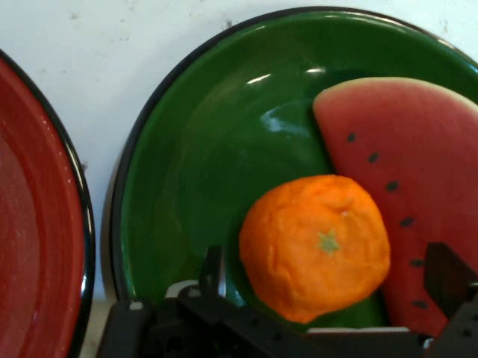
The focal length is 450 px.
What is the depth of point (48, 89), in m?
0.228
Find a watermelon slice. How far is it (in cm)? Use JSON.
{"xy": [400, 136], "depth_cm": 22.0}
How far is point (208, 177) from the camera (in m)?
0.227
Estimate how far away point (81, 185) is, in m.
0.183
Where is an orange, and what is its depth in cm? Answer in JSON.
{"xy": [314, 246], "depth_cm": 17.9}
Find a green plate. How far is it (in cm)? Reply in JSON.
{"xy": [226, 130], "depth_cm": 23.4}
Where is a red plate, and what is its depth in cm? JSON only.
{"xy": [47, 250], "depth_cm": 18.9}
